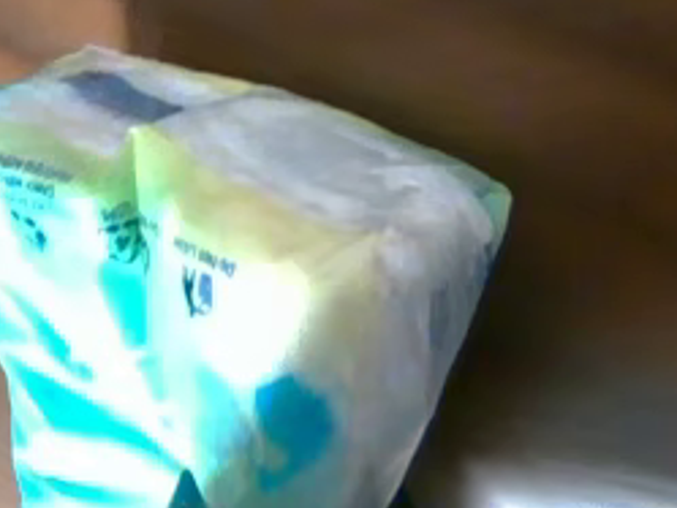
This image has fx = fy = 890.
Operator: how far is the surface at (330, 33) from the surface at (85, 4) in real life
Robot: 1.3 inches.
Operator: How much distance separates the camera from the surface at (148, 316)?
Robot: 2.7 inches.
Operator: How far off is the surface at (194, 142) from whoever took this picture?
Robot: 2.7 inches.
